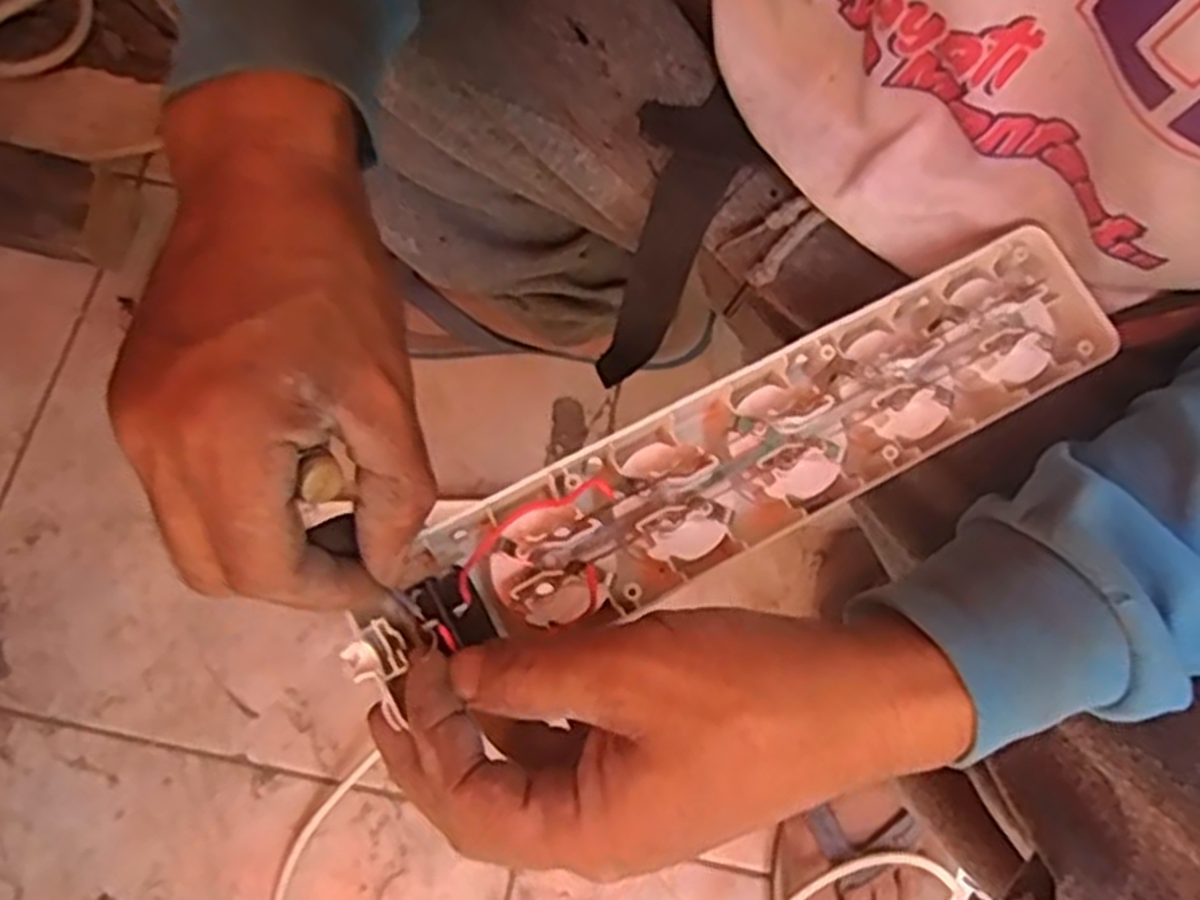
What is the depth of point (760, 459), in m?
0.318
